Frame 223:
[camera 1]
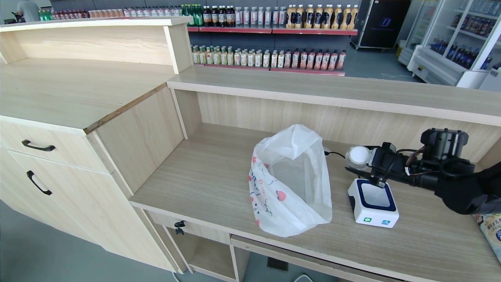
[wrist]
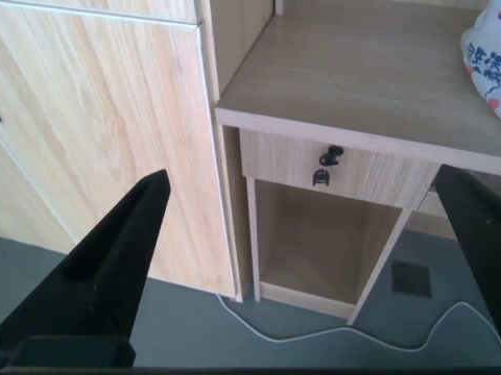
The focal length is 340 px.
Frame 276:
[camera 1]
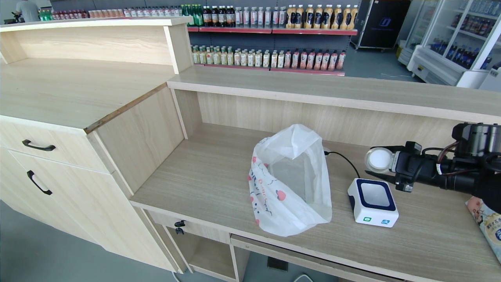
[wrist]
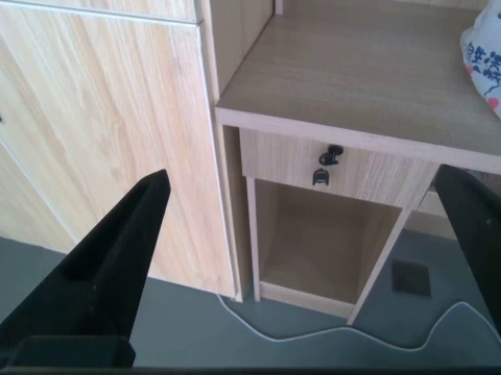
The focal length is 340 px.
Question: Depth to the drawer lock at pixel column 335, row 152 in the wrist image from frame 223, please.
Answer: 490mm.

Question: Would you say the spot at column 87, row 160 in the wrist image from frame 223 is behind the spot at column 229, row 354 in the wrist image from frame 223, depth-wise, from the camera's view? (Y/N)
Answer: N.

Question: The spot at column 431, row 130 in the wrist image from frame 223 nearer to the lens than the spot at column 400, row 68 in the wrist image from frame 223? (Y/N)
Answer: Y.

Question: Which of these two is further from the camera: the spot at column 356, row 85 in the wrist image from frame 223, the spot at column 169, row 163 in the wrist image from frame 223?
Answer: The spot at column 169, row 163 in the wrist image from frame 223.

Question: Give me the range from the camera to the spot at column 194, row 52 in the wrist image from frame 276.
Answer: 439mm.

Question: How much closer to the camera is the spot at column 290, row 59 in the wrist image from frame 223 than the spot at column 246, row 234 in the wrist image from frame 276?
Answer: 252mm.

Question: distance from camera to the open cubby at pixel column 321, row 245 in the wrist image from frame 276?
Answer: 994mm.

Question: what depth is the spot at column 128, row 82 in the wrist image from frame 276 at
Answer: 503mm.

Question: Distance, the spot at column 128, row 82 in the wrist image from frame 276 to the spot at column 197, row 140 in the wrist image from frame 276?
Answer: 128mm.

